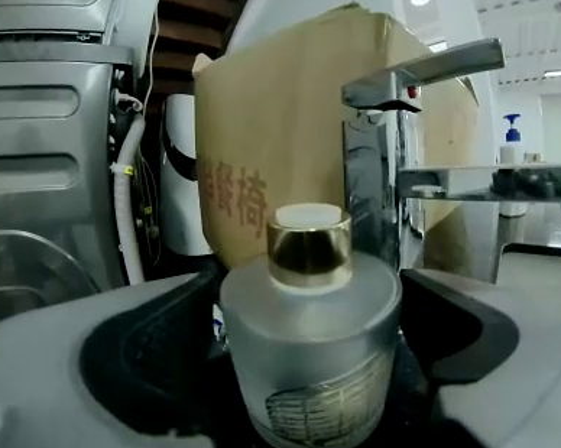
What's the depth of the spot at pixel 392,159 in this frame (cm)? Digits only. 10.9
From the camera's point of view, how much farther is the spot at pixel 330,172 than the spot at pixel 359,168 (cm)? Digits only. 7.2
between the spot at pixel 347,140 and the spot at pixel 285,58 which is further from camera spot at pixel 285,58
The spot at pixel 315,172 — depth (cm)? Digits only. 21.2
